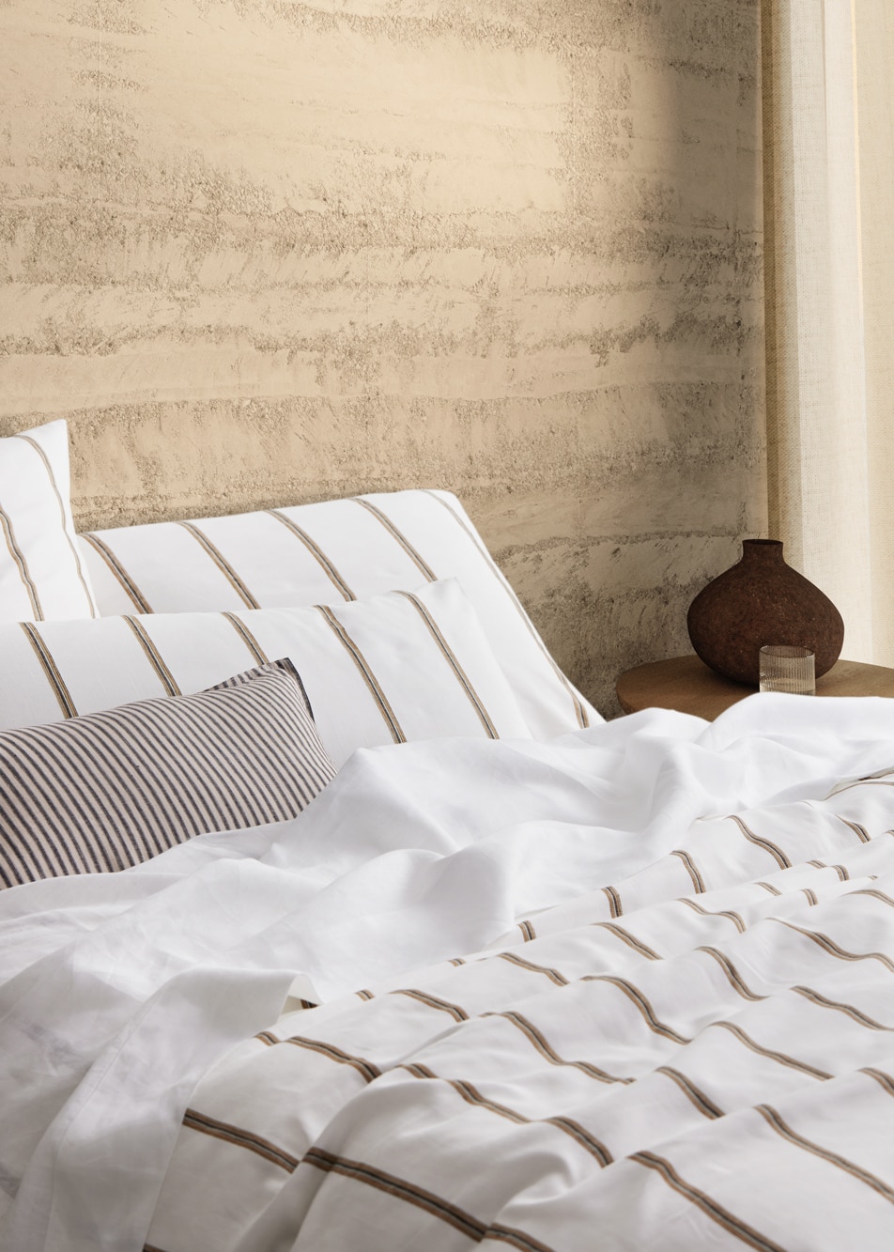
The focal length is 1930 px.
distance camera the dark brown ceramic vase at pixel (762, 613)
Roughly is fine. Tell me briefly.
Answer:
2.9 metres, roughly.
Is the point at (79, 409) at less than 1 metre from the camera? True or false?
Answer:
false
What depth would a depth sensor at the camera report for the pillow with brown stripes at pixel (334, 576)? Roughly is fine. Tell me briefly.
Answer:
Maybe 2.5 metres.
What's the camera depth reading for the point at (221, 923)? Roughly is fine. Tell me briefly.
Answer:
About 1.8 metres from the camera.
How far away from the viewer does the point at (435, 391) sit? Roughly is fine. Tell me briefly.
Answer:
2.9 metres from the camera.
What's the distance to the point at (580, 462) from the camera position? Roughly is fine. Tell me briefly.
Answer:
Around 3.1 metres.
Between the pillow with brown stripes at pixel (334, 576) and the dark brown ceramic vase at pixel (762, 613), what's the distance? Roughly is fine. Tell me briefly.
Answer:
About 0.8 metres.
